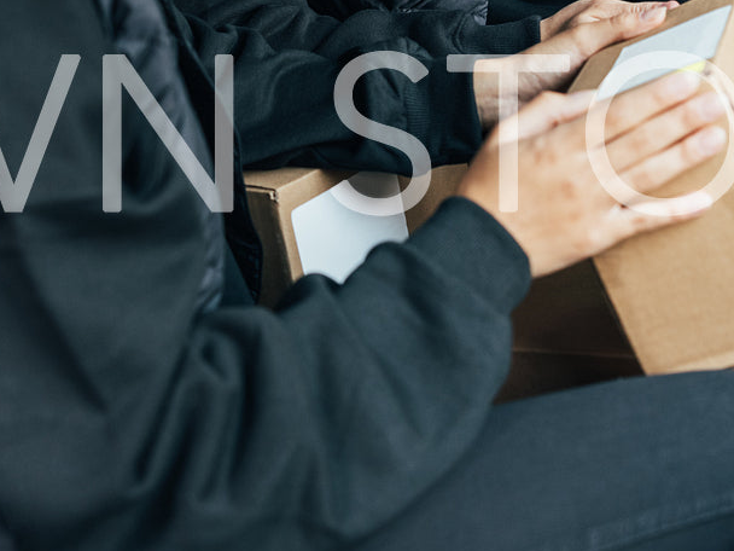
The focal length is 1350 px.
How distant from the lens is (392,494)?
83 centimetres

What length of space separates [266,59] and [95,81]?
54 cm

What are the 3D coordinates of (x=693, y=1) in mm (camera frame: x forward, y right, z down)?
(1184, 288, -242)

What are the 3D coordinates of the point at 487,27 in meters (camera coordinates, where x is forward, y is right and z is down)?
(1.43, 0.13, -0.26)

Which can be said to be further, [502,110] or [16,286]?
[502,110]

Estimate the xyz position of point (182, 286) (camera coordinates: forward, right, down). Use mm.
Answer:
(808, -110, 6)

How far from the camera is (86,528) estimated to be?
0.78 metres

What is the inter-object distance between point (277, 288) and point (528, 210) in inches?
14.9

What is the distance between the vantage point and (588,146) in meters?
0.97

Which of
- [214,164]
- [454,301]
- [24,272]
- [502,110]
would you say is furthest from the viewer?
[502,110]

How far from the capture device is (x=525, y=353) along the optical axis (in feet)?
4.16

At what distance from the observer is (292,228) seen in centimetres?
123

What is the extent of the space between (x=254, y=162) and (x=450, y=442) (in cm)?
50

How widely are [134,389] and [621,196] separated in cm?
39

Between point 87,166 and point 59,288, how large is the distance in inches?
2.8

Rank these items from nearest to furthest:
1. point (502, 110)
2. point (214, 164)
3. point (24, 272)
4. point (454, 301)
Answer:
1. point (24, 272)
2. point (454, 301)
3. point (214, 164)
4. point (502, 110)

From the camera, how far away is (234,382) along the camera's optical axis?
81 cm

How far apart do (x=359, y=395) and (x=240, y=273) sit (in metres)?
0.37

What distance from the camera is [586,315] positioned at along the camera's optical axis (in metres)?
1.19

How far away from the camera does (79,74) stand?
76 cm

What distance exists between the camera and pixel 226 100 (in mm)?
1161

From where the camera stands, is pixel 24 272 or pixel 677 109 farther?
pixel 677 109

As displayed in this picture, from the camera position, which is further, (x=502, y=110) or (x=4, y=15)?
(x=502, y=110)
